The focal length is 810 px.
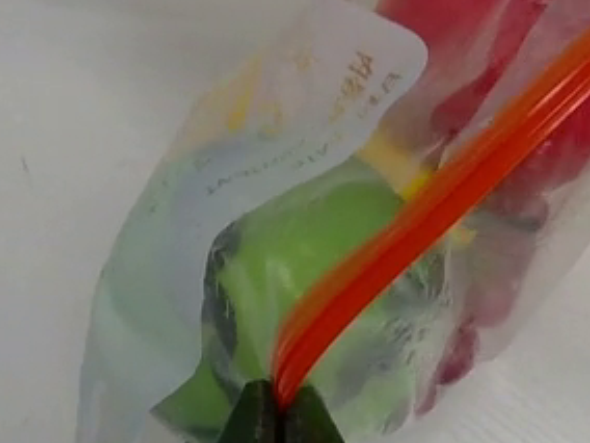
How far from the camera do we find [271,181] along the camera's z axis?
0.166m

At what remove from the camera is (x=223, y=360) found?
0.162 metres

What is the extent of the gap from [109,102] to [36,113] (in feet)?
0.127

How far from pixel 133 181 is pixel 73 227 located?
3.7cm

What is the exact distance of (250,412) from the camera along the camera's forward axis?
12.4 cm

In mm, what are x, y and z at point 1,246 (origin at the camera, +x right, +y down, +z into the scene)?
(-145, 13, 399)

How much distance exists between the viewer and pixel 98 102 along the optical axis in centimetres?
42.4

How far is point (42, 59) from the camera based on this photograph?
43.9 cm

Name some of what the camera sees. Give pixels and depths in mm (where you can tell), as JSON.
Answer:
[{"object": "zipper", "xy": [545, 88]}, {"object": "zip-top bag", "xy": [140, 317]}, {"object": "green round fruit", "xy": [296, 242], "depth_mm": 160}]

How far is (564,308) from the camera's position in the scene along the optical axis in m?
0.353

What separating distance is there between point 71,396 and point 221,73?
17.7 cm

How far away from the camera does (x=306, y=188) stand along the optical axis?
16.5cm

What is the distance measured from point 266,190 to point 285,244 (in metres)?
0.012

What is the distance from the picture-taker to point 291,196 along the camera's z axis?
0.165 m

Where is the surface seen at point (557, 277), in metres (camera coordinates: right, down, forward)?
(0.111, 0.024, 0.342)
